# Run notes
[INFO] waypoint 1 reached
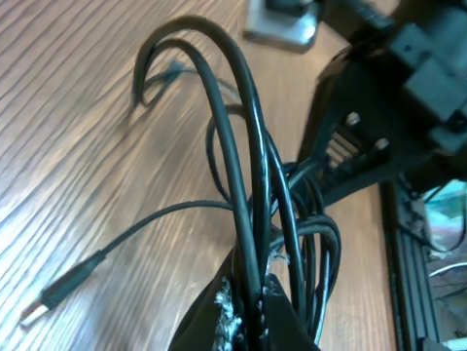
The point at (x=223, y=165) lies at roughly 0.31 metres from the camera.
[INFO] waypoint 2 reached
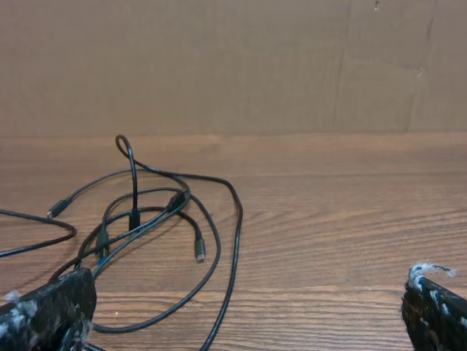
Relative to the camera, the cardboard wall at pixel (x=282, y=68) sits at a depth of 0.55 metres.
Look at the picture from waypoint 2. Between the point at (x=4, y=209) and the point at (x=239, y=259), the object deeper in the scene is the point at (x=4, y=209).
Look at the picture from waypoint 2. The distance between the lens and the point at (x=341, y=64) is 0.54 metres.
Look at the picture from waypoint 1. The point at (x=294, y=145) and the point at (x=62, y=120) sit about 0.25 metres from each other.
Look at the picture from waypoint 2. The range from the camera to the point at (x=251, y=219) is 0.39 metres.
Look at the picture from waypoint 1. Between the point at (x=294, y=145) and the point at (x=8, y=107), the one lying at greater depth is the point at (x=294, y=145).
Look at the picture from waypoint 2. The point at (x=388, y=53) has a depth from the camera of 0.53 metres.
